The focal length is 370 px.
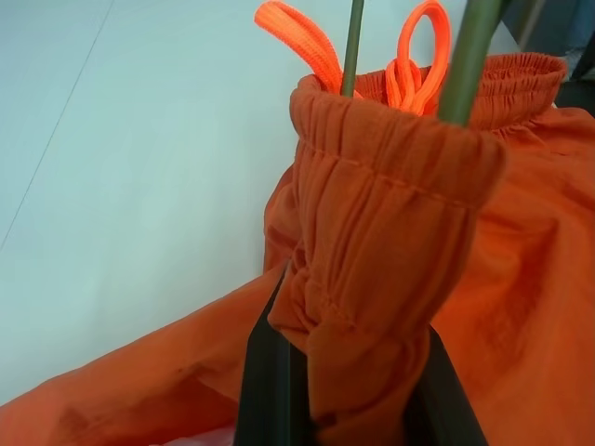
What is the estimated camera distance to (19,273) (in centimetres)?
25.4

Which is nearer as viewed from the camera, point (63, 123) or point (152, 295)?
point (152, 295)

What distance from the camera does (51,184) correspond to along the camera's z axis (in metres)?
0.30

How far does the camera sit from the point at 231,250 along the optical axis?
230mm

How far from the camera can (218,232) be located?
0.24 meters

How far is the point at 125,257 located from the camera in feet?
0.80

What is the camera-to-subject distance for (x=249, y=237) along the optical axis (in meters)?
0.23

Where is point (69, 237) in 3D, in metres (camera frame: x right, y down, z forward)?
(-0.166, 0.008, 0.264)

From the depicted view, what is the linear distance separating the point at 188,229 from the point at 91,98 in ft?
0.71

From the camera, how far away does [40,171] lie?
312 millimetres

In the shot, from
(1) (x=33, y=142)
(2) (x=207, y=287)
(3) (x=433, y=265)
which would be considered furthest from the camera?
(1) (x=33, y=142)

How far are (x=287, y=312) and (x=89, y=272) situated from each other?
0.23 meters

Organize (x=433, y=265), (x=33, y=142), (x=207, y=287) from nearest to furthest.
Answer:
(x=433, y=265) < (x=207, y=287) < (x=33, y=142)

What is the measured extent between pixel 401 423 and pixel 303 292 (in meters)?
0.03

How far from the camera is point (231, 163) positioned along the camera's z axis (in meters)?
0.27

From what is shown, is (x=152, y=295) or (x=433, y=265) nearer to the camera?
(x=433, y=265)

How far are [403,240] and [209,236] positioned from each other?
197 millimetres

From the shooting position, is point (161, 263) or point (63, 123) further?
point (63, 123)

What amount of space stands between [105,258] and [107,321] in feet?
0.15

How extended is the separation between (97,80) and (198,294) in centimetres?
29.2

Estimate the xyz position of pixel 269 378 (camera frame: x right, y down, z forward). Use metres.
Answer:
(-0.005, 0.024, 0.059)

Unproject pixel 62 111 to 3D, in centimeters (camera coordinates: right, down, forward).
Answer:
(-23.2, -11.2, 35.8)

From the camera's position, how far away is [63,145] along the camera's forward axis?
1.072ft
